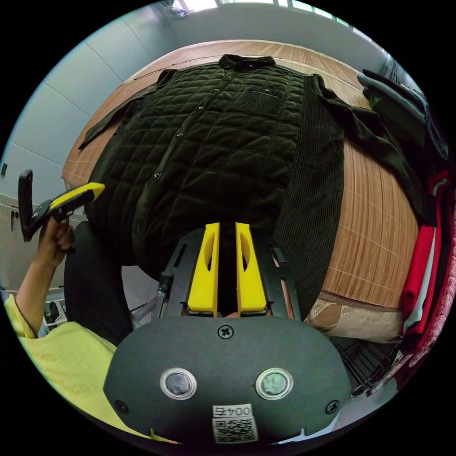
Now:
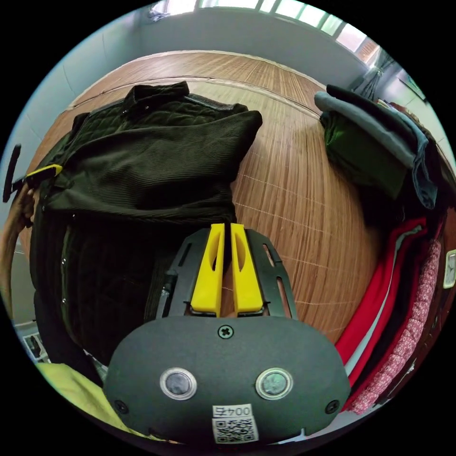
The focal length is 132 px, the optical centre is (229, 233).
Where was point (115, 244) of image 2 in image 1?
[257, 116]
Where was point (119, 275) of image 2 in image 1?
[262, 132]
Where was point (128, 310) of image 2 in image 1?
[269, 156]
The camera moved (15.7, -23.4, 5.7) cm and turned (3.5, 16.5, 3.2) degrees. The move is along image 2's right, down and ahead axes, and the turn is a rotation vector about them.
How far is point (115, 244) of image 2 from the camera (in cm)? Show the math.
In image 1: (257, 116)
Lens distortion: too large to triangulate
Depth by eye ≈ 15.8 cm
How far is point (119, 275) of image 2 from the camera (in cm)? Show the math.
In image 1: (262, 132)
Lens distortion: too large to triangulate
Depth by eye ≈ 15.4 cm
